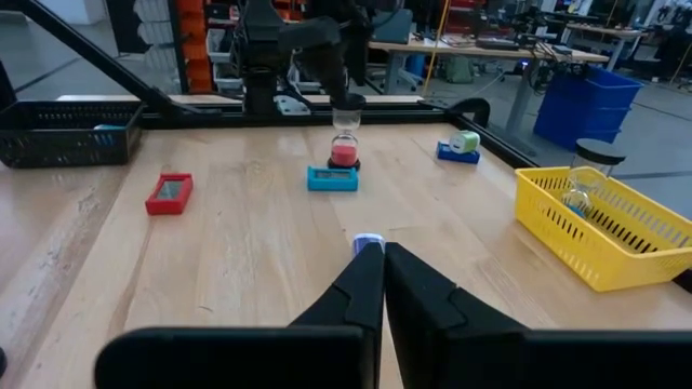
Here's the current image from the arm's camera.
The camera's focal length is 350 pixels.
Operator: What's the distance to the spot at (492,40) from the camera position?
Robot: Around 2396 millimetres
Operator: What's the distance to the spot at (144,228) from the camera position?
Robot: Around 348 millimetres
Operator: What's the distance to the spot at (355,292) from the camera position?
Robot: Around 71 millimetres
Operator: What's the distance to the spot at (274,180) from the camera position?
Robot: Around 449 millimetres
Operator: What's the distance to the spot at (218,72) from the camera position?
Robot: Around 2241 millimetres
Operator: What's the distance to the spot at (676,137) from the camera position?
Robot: Around 3187 millimetres
